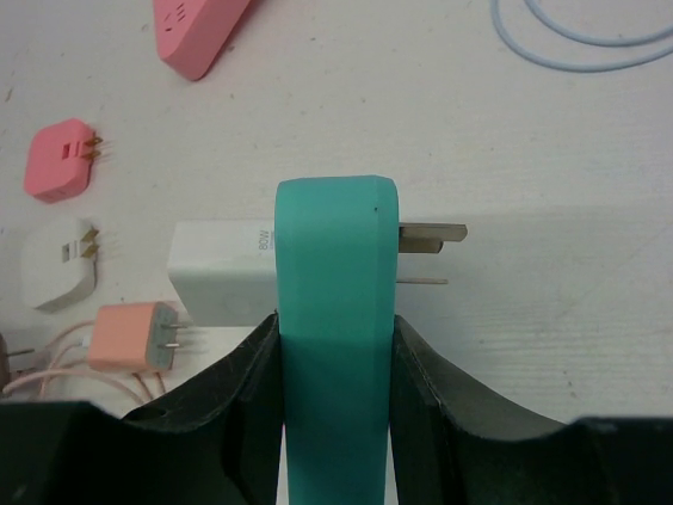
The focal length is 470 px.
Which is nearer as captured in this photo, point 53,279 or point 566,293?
point 566,293

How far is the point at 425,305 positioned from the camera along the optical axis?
0.253m

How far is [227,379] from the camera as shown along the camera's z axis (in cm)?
9.2

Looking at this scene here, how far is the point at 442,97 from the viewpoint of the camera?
0.293 metres

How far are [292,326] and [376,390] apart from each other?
29mm

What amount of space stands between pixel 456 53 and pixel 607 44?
0.281ft

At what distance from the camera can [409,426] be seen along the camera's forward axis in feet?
0.336

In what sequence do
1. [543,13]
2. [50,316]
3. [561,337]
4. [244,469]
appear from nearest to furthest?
[244,469] < [561,337] < [543,13] < [50,316]

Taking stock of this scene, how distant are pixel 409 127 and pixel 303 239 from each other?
0.671 ft

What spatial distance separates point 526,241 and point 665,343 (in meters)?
0.078

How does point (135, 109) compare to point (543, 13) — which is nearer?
point (543, 13)

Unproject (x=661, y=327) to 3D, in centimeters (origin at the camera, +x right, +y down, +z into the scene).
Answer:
(15.0, 3.5, 21.1)

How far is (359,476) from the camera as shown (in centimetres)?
13.3

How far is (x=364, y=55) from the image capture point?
0.326 m

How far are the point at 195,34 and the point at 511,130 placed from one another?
0.778 feet

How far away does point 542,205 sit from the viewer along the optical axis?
0.249 meters

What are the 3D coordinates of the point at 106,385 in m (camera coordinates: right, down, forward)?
(-0.153, 0.088, 0.309)

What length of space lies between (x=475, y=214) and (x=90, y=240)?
27.4 centimetres

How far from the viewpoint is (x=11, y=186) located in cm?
41.5

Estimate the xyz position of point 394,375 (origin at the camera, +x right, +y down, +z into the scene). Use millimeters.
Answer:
(15, 33, 124)

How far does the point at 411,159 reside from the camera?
0.286 metres

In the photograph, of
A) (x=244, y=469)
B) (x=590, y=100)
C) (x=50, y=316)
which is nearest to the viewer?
(x=244, y=469)

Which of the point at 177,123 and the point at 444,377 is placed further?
the point at 177,123
